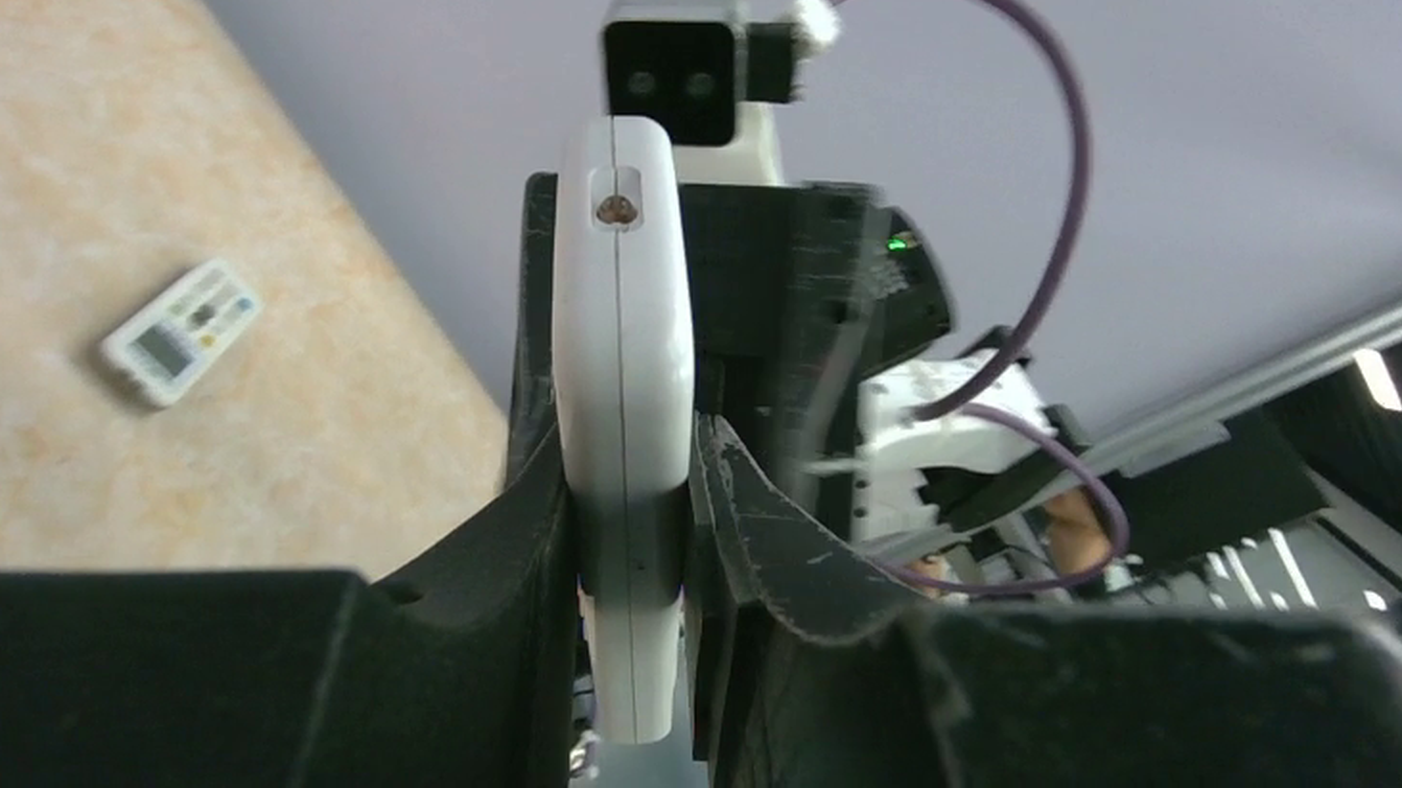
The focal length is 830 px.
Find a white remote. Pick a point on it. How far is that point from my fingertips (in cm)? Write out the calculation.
Where the fingertips would meet: pixel (644, 436), depth ≈ 14.9 cm
White remote: pixel (171, 342), depth ≈ 47.7 cm
Forward = object depth - fingertip depth = 47.7 - 14.9 = 32.8 cm
Right of the fingertips ≈ -27.4 cm
Down from the fingertips ≈ -1.1 cm
Total distance = sqrt(forward^2 + right^2 + down^2) = sqrt(32.8^2 + (-27.4)^2 + (-1.1)^2) = 42.8 cm
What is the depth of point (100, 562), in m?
0.397
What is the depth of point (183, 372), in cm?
47.3
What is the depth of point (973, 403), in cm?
46.4
